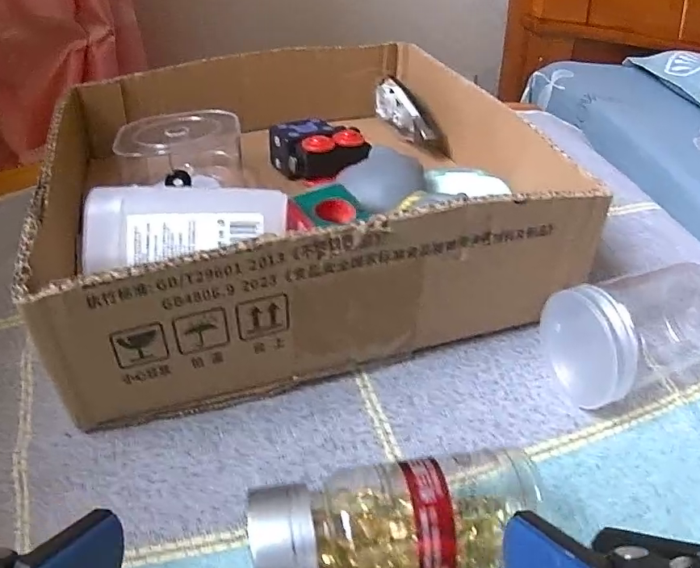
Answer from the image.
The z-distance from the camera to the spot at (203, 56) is 1064 mm.
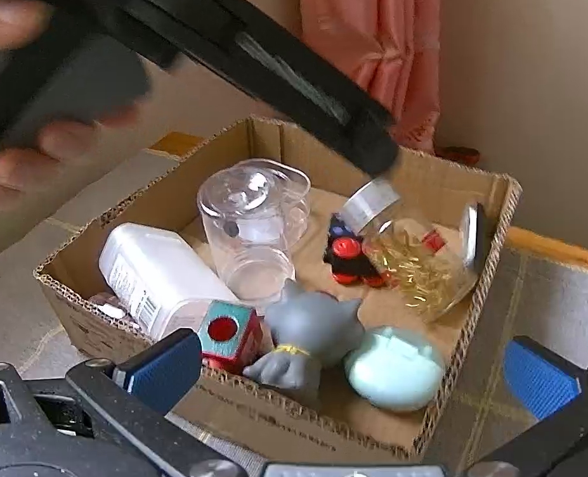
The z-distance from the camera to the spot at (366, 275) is 342 mm.
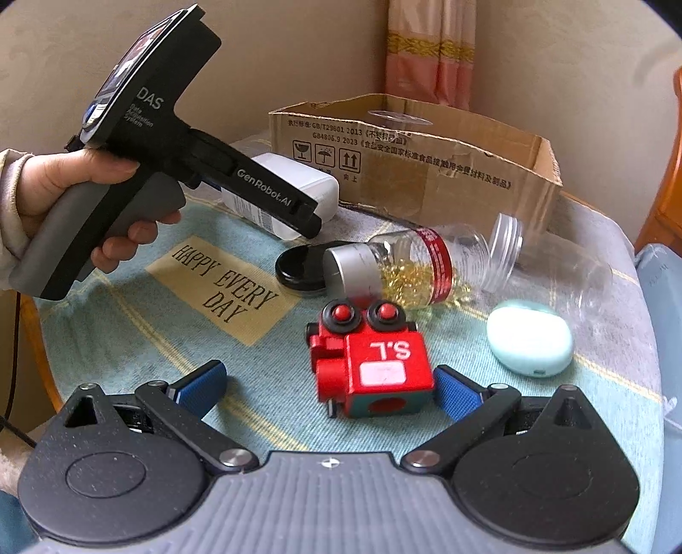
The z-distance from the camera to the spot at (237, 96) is 446 mm.
